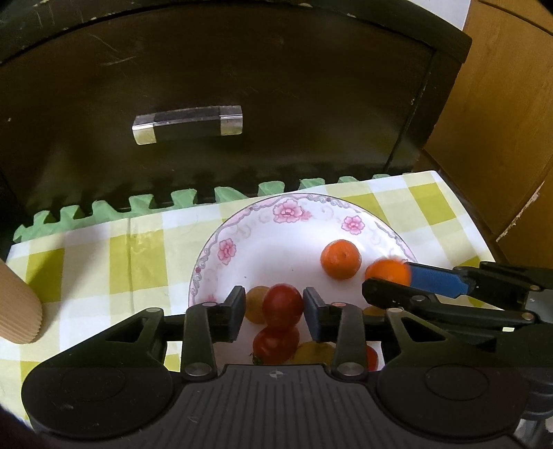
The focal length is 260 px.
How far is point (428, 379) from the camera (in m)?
0.050
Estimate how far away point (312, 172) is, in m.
0.282
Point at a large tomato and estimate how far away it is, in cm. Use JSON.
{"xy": [283, 303], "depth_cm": 14.7}
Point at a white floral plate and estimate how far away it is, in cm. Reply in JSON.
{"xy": [273, 242], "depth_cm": 22.0}
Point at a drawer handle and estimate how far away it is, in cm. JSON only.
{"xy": [208, 120], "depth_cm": 18.5}
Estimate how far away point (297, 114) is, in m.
0.219
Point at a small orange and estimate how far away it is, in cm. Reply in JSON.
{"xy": [340, 258], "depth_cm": 20.0}
